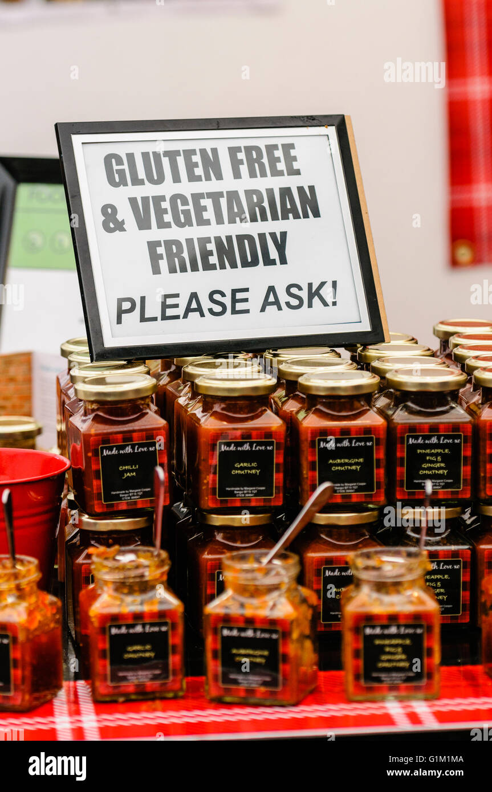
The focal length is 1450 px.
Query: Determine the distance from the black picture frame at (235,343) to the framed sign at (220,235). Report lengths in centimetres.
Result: Close to 8.8 centimetres.
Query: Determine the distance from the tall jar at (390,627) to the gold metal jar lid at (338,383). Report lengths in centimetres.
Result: Close to 18.2 centimetres.
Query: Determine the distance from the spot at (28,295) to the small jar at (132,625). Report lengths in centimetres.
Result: Close to 78.0 centimetres.
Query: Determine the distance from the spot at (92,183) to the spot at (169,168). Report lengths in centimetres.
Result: Close to 6.4 centimetres.
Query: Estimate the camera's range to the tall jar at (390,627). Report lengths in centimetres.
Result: The depth is 95.7 centimetres.
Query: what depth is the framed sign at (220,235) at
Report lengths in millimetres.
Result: I'd estimate 1143 millimetres.
